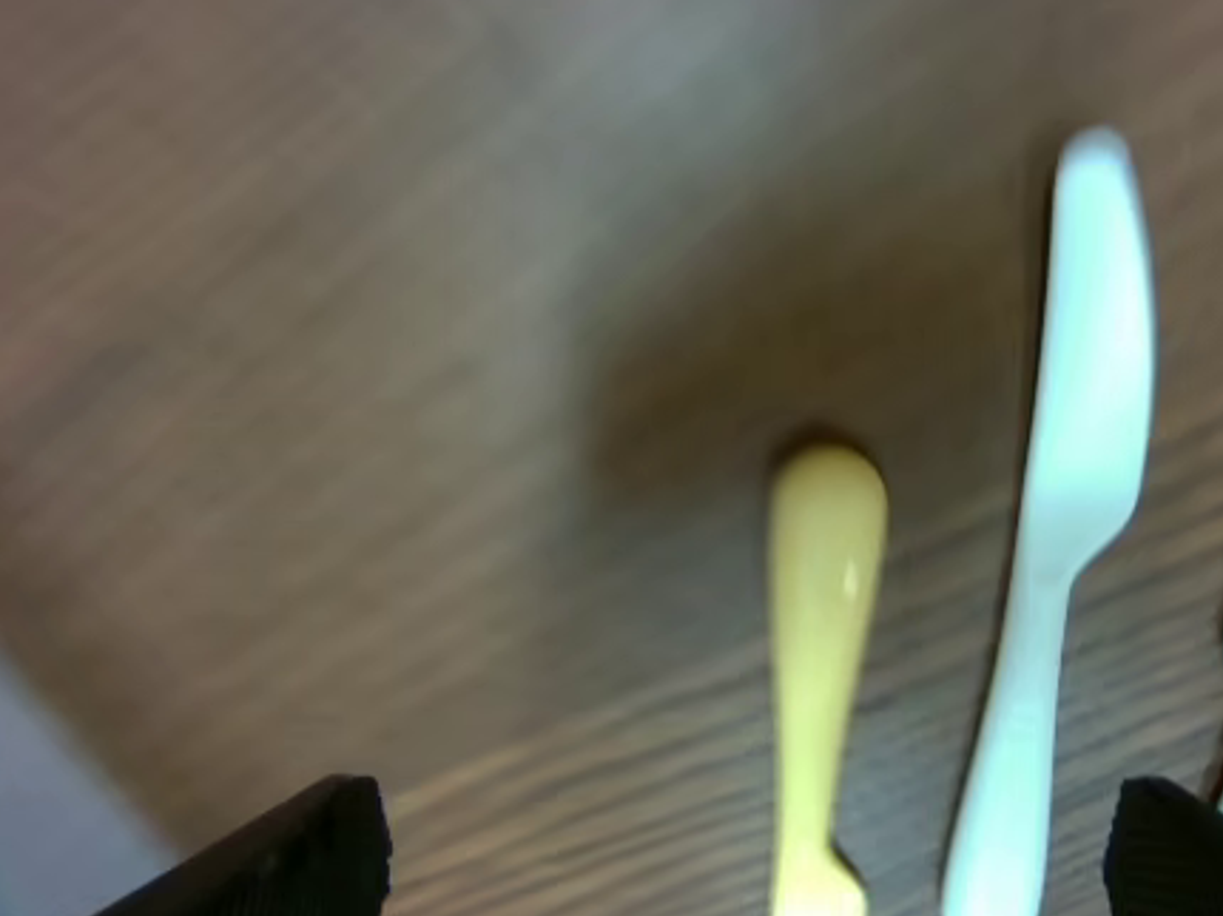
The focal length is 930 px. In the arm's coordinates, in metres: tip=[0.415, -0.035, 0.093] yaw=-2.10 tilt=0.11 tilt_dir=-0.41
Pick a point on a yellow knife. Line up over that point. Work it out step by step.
Yellow knife: pixel (831, 490)
Spot straight below the gripper: (739, 516)
Gap right in the picture ≈ 0.018 m
Gap up in the picture ≈ 0.007 m
Picture right, in the arm's axes = (cos(yaw), sin(yaw)) = (cos(-2.10), sin(-2.10)) = (-0.505, -0.863)
Picture up, in the arm's axes = (-sin(yaw), cos(yaw)) = (0.863, -0.505)
Move = gap right · picture right + gap up · picture up = 0.018 · (-0.505, -0.863) + 0.007 · (0.863, -0.505) = (-0.003, -0.019) m
New position = tip + move = (0.415, -0.035) + (-0.003, -0.019) = (0.412, -0.054) m
Length of the move = √((-0.003)² + (-0.019)²) = 0.019 m
Lined up before the move (within 0.02 m)? 0.019 < 0.02, so yes
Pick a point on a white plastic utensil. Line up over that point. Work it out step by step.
White plastic utensil: pixel (1090, 425)
Spot straight below the gripper: (739, 516)
Gap right in the picture ≈ 0.067 m
Gap up in the picture ≈ 0.021 m
Picture right, in the arm's axes = (cos(yaw), sin(yaw)) = (cos(-2.10), sin(-2.10)) = (-0.505, -0.863)
Picture up, in the arm's axes = (-sin(yaw), cos(yaw)) = (0.863, -0.505)
Move = gap right · picture right + gap up · picture up = 0.067 · (-0.505, -0.863) + 0.021 · (0.863, -0.505) = (-0.016, -0.068) m
New position = tip + move = (0.415, -0.035) + (-0.016, -0.068) = (0.399, -0.103) m
Length of the move = √((-0.016)² + (-0.068)²) = 0.070 m
Lined up before the move (within 0.02 m)? 0.070 ≥ 0.02, so no
